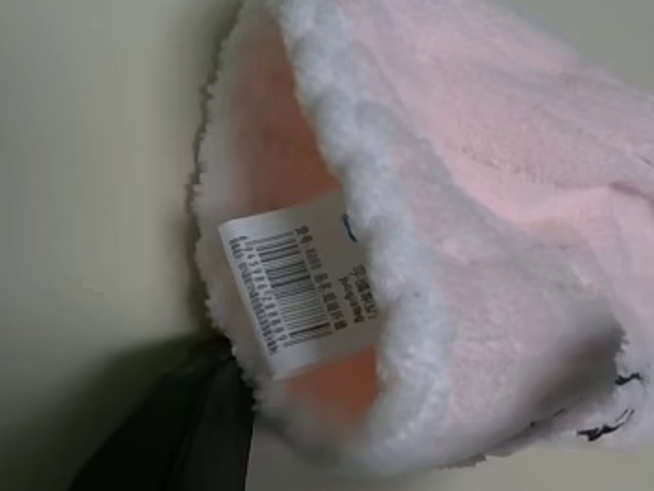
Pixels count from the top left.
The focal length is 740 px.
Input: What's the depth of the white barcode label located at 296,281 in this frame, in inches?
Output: 4.5 in
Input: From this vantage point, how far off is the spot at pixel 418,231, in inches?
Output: 4.2 in
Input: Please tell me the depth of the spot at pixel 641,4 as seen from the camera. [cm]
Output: 26.0 cm
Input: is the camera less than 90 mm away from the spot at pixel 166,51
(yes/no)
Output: no
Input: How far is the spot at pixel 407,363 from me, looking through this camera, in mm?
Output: 99 mm
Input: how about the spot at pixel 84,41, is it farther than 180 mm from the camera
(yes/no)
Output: no
